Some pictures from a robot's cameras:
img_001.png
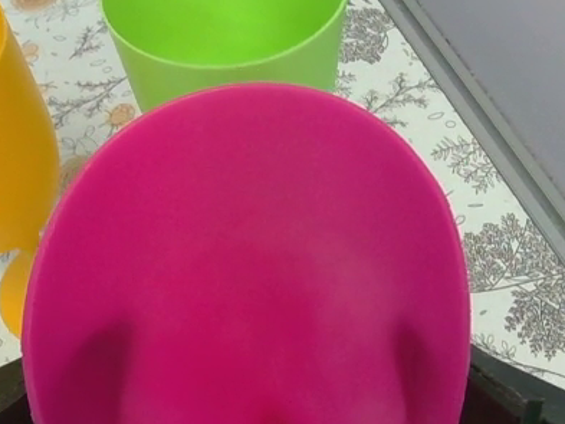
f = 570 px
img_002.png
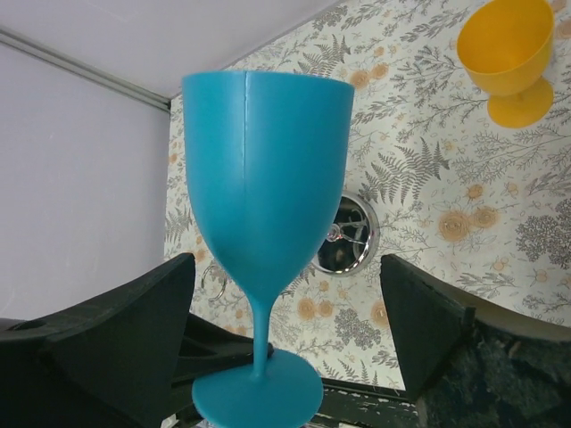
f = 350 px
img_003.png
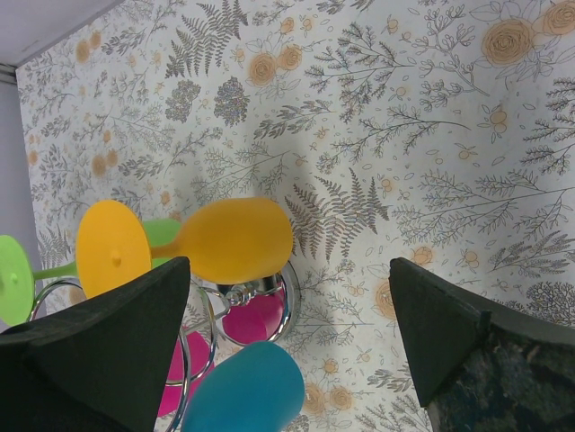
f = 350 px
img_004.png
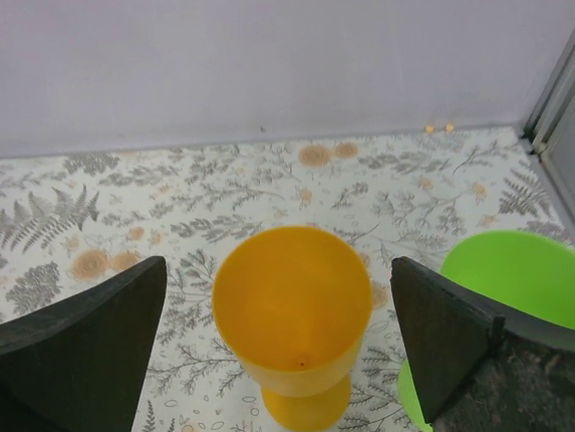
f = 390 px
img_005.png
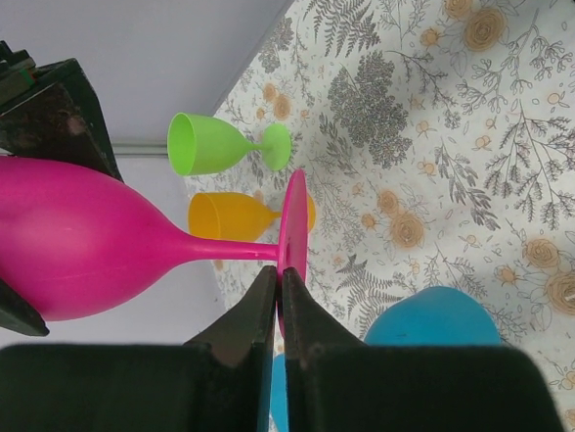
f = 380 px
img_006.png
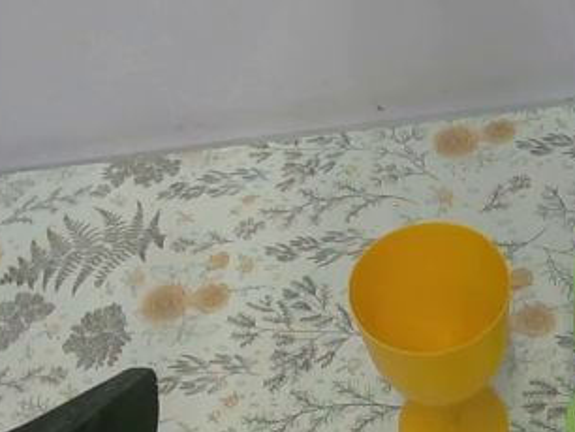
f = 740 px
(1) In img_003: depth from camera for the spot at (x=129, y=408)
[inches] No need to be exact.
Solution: 4
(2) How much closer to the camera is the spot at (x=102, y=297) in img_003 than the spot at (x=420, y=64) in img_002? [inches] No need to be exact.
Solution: 18
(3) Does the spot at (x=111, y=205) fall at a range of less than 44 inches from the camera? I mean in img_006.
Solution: yep
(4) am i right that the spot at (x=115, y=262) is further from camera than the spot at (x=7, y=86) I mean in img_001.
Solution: nope
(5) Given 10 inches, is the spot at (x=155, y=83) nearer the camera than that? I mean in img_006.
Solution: nope
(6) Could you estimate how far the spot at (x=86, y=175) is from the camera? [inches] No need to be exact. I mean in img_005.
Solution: 7
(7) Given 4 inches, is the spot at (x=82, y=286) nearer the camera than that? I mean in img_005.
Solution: nope
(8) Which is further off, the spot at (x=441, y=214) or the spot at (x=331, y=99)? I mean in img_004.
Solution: spot at (x=331, y=99)
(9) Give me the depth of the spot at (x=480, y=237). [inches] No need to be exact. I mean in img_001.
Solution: 13
